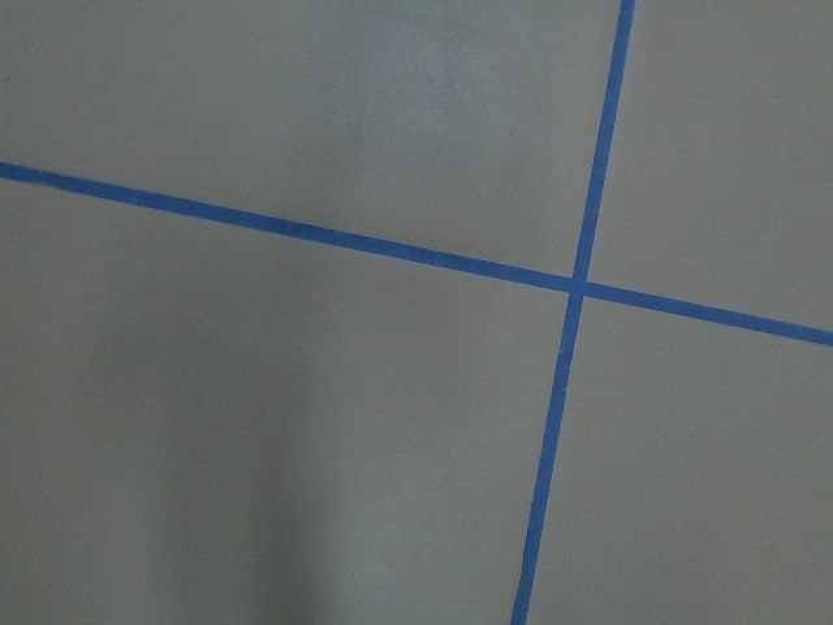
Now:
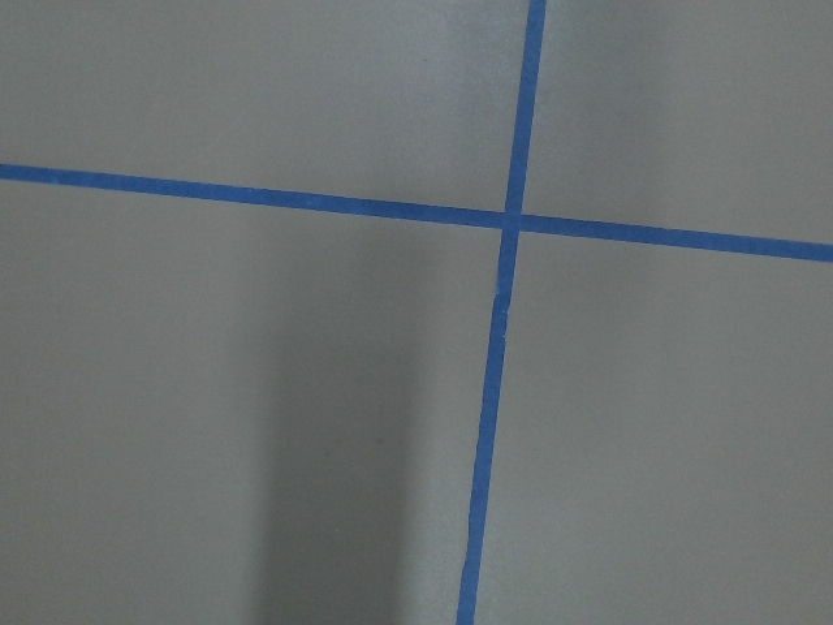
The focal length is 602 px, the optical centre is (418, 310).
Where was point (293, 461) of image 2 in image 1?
[361, 497]
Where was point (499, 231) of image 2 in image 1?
[565, 294]
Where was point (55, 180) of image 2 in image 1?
[133, 201]
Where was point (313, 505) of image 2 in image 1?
[377, 541]
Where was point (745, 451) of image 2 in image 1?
[755, 500]
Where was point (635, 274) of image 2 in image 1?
[677, 342]
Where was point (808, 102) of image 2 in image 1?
[819, 211]
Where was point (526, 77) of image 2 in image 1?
[597, 160]
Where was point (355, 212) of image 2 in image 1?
[438, 265]
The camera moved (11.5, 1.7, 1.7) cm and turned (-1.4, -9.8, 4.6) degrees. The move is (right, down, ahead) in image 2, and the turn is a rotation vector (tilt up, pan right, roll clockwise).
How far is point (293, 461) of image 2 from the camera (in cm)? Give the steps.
Match in image 1: (361, 497)
Lens distortion: small
Corrected for the turn = (361, 497) rotated by (1.4, 9.8, -4.6) degrees = (479, 481)
Shift in x = 479 - 293 = 186 px
Pixels from centre = 479 - 418 = 61 px
Depth = (focal length · move right - pixels from centre · move ahead) / shift = (602 · 11.5 - 61 · 1.7) / 186 = (6923 - 103.7) / 186 = 6819.3 / 186 = 36.7 cm
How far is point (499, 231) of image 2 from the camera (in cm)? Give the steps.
Match in image 1: (565, 294)
Lens distortion: small
Corrected for the turn = (565, 294) rotated by (1.4, 9.8, -4.6) degrees = (678, 261)
Shift in x = 678 - 499 = 179 px
Pixels from centre = 678 - 418 = 260 px
Depth = (focal length · move right - pixels from centre · move ahead) / shift = (602 · 11.5 - 260 · 1.7) / 179 = (6923 - 442) / 179 = 6481 / 179 = 36.2 cm
